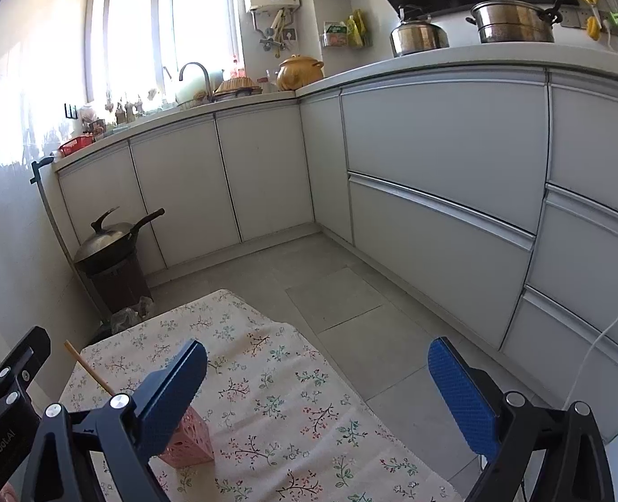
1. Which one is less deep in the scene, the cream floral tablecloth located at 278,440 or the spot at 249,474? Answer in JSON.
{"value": "spot at 249,474"}
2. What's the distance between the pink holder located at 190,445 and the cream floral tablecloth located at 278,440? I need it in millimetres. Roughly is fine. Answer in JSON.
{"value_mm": 121}
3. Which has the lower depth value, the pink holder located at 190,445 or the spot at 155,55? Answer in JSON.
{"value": "pink holder located at 190,445"}
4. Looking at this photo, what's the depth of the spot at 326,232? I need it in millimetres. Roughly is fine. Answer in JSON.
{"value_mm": 1506}
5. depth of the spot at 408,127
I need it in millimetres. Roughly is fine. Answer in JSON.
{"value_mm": 651}
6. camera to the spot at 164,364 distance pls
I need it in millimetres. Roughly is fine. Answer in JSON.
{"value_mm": 451}
